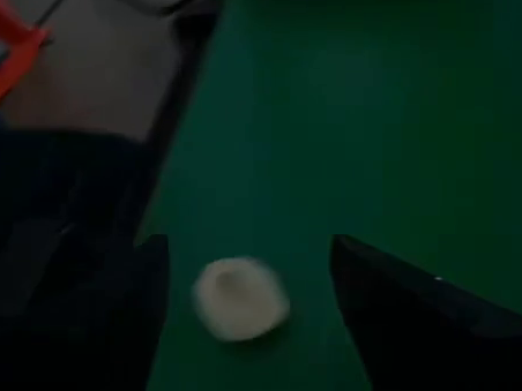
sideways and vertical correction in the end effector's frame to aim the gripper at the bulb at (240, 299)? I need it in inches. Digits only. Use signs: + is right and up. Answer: -0.1, -1.4
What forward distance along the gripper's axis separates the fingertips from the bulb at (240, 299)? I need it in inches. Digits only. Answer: 1.0
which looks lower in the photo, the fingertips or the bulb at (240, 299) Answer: The bulb at (240, 299)
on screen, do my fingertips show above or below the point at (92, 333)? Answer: Above
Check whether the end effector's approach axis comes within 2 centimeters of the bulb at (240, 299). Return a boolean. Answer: False
